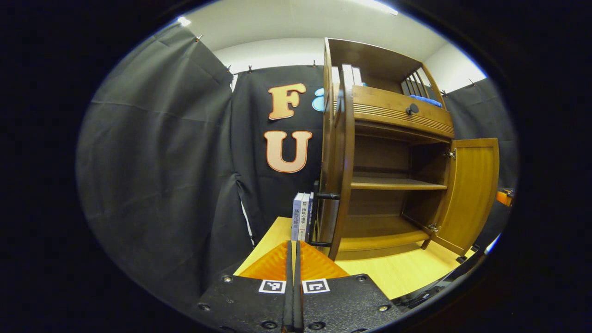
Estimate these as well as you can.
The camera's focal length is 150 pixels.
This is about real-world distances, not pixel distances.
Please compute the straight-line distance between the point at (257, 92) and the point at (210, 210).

approximately 97.4 cm

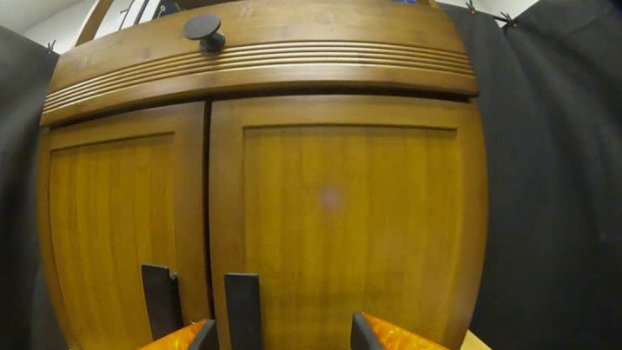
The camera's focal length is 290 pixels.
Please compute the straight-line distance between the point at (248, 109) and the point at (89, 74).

approximately 24.3 cm

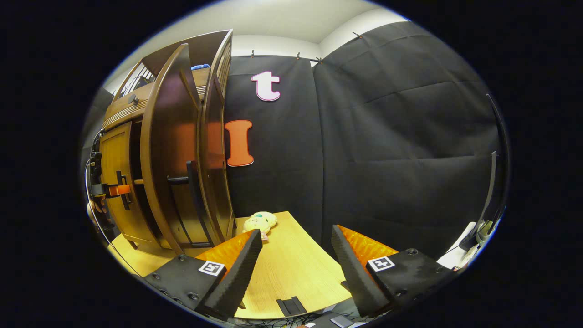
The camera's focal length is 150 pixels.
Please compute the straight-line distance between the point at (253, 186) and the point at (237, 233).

approximately 35.8 cm

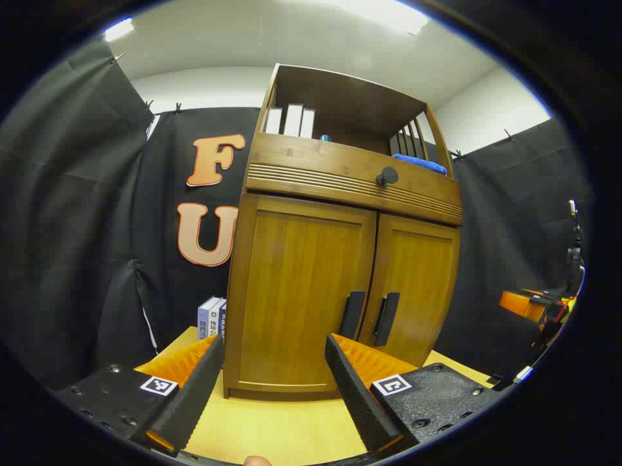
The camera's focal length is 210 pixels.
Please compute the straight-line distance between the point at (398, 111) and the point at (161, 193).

approximately 116.6 cm

